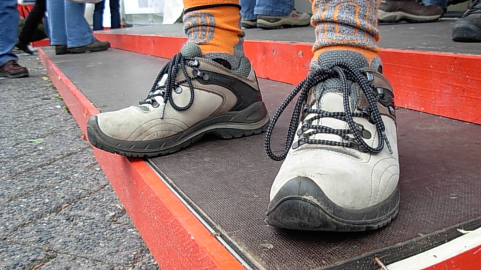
Does the beige hiking shoe at pixel [185, 109] measure wider than 300 millimeters across?
No
What is the length of the shoe sole at pixel [184, 136] at its widest or tallest, whichever is longer? A rough figure will do.
It comes to about 276 millimeters.
So how long's the beige hiking shoe at pixel [185, 109]? A rough figure will do.
I'd guess 271 millimeters.
